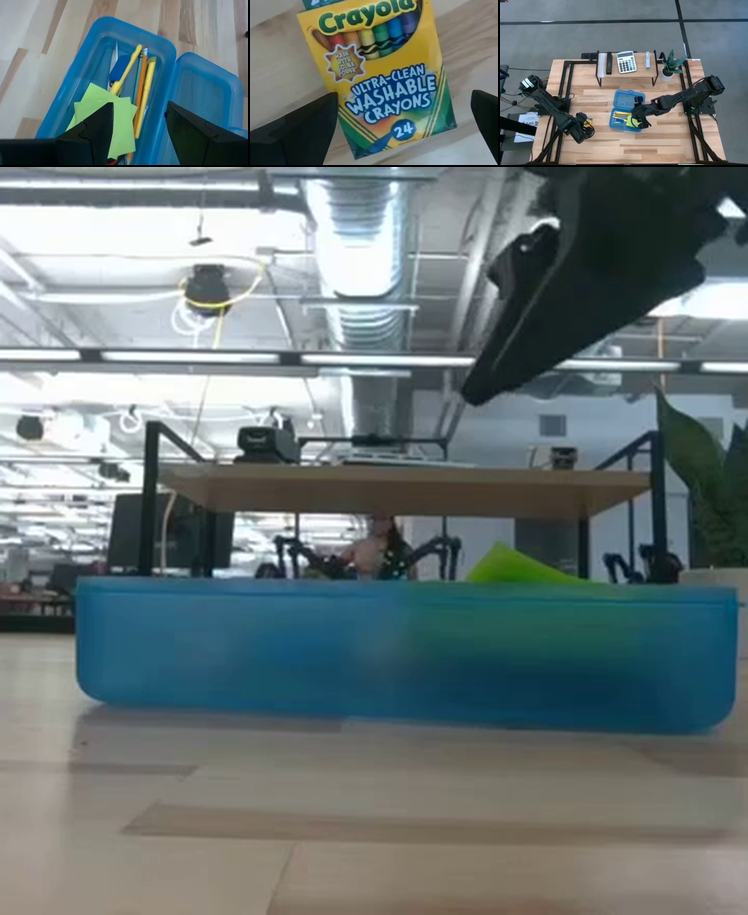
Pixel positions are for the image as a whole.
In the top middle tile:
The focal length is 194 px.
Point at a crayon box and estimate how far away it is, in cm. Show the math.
Pixel: (380, 64)
Endpoints: (320, 74), (437, 38)
Size in the image = √((437 − 320)² + (74 − 38)²) = 122 px
Actual size ≈ 6.9 cm
Distance from the camera = focal length × actual size / size in the image = 194 × 6.9 / 122 = 11.0 cm
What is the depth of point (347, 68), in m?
0.108
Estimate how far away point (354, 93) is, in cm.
11.2
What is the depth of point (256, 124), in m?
0.141
